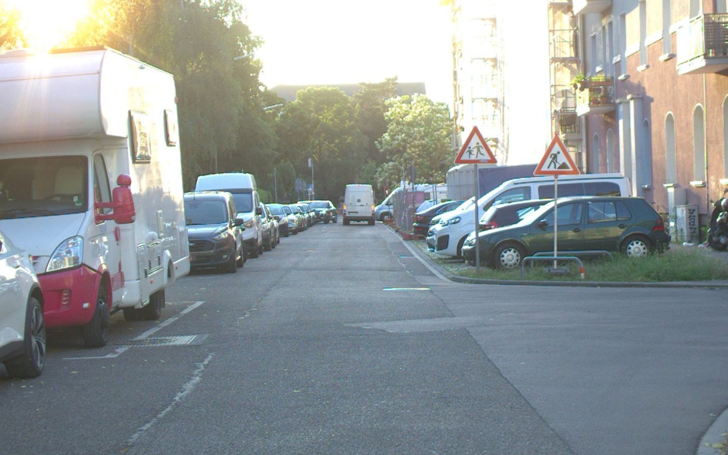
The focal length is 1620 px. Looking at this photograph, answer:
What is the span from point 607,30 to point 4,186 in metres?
43.5

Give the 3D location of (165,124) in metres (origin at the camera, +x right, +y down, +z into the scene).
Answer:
(-2.48, -1.28, 20.29)

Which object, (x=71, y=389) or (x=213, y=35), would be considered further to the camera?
(x=213, y=35)

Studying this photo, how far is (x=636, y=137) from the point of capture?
5066cm

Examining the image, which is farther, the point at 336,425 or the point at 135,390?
the point at 135,390

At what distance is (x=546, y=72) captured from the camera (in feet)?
216

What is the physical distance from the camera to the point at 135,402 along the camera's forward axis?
12572 mm

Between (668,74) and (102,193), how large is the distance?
31.8m

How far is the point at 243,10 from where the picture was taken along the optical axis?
7978 cm

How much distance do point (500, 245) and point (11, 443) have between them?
2168cm

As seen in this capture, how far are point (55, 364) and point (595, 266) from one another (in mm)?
18121

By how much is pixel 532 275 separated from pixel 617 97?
2473 centimetres

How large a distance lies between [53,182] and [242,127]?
201ft

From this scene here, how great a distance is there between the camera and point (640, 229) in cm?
3179

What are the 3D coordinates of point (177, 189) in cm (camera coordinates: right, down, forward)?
(-241, -49, 2090)

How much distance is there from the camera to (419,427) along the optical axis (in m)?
10.9

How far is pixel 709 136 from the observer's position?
41.3 meters

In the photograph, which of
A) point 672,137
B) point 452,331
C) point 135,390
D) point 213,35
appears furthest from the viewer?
point 213,35

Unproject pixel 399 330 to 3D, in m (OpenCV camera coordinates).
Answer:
(0.40, 1.17, 18.43)

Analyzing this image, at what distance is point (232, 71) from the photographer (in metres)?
79.4

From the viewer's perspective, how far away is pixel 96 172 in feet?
59.4

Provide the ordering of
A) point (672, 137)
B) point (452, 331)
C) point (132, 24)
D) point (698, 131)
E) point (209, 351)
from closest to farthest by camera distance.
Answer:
point (209, 351), point (452, 331), point (132, 24), point (698, 131), point (672, 137)

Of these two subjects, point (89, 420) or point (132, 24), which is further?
point (132, 24)
